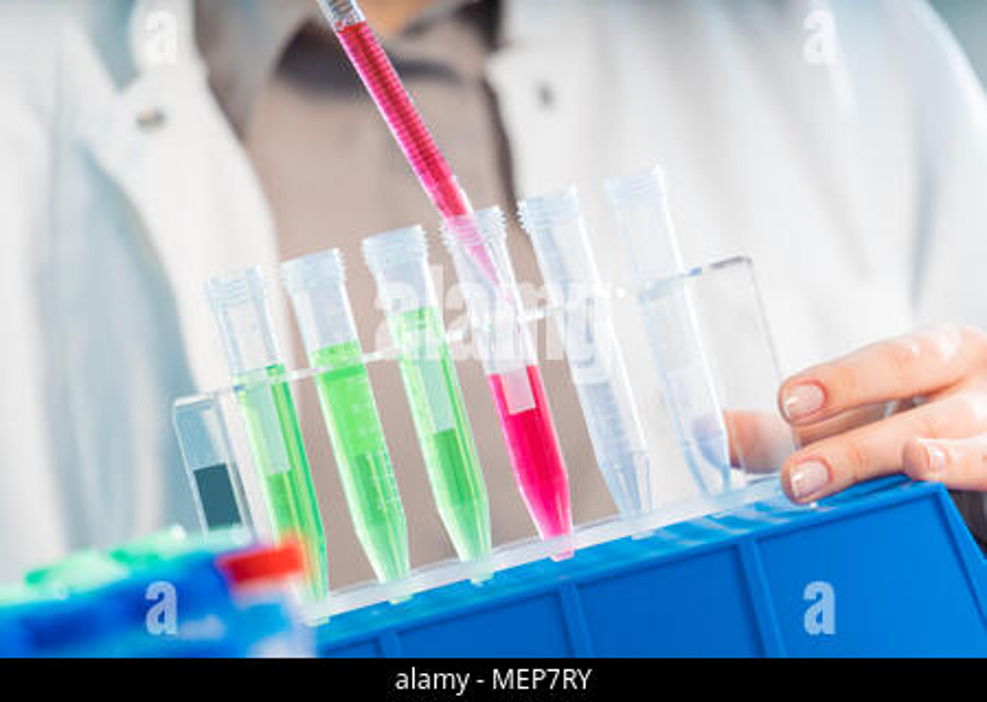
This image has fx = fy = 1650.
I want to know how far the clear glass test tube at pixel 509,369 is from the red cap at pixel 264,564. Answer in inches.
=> 7.0
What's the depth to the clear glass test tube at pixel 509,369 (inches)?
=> 20.6
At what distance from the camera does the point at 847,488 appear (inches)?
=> 20.0
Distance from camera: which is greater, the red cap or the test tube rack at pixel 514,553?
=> test tube rack
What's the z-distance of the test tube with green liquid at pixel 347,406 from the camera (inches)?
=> 20.4
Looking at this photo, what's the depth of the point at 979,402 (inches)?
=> 22.9
